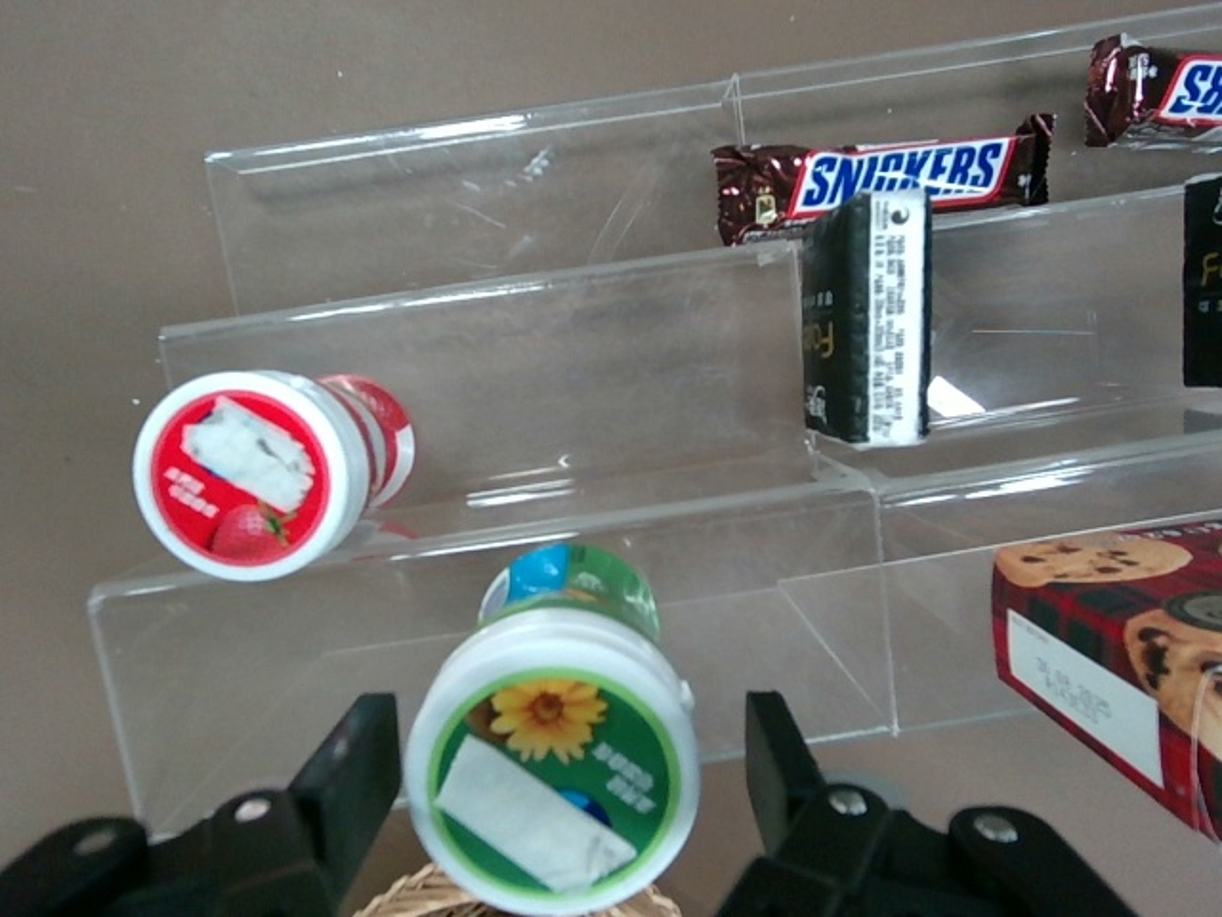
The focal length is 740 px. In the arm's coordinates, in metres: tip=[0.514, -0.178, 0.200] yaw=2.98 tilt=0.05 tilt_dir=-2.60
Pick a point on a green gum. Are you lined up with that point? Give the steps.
Green gum: at (554, 753)
Going straight down, the gripper lands at: (573, 712)
Gap right in the image ≈ -0.003 m
Gap up in the image ≈ 0.002 m
Image right, in the arm's axes = (cos(yaw), sin(yaw)) = (cos(2.98), sin(2.98)) = (-0.987, 0.161)
Image up, in the arm's axes = (-sin(yaw), cos(yaw)) = (-0.161, -0.987)
Move = gap right × image right + gap up × image up = -0.003 × (-0.987, 0.161) + 0.002 × (-0.161, -0.987) = (0.003, -0.002) m
Goal = tip + move = (0.514, -0.178) + (0.003, -0.002) = (0.517, -0.180) m
Distance to move = √(0.003² + (-0.002)²) = 0.004 m
Lined up (within 0.02 m)? 0.004 < 0.02, so yes
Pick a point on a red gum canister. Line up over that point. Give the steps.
Red gum canister: at (260, 469)
Going straight down, the gripper lands at: (573, 712)
Gap right in the image ≈ -0.079 m
Gap up in the image ≈ 0.049 m
Image right, in the arm's axes = (cos(yaw), sin(yaw)) = (cos(2.98), sin(2.98)) = (-0.987, 0.161)
Image up, in the arm's axes = (-sin(yaw), cos(yaw)) = (-0.161, -0.987)
Move = gap right × image right + gap up × image up = -0.079 × (-0.987, 0.161) + 0.049 × (-0.161, -0.987) = (0.070, -0.061) m
Goal = tip + move = (0.514, -0.178) + (0.070, -0.061) = (0.584, -0.239) m
Distance to move = √(0.070² + (-0.061)²) = 0.093 m
Lined up already (within 0.02 m)? 0.093 ≥ 0.02, so no
